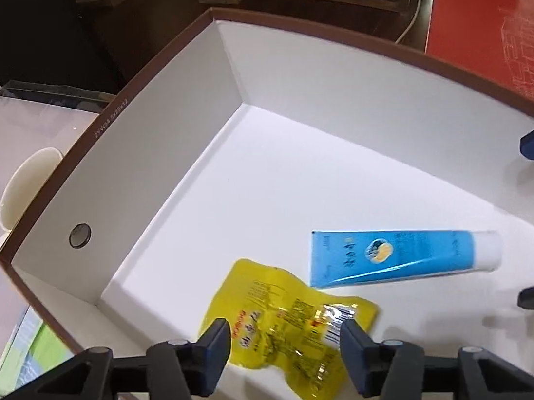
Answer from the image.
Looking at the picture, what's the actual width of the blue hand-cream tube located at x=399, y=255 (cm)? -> It's about 3.6 cm across.
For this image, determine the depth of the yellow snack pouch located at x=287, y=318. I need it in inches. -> 9.5 in from the camera.
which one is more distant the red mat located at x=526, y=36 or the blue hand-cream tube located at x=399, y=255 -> The red mat.
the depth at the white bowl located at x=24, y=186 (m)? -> It's roughly 0.261 m from the lens.
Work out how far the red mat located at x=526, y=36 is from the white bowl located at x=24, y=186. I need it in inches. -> Estimated: 30.1 in.
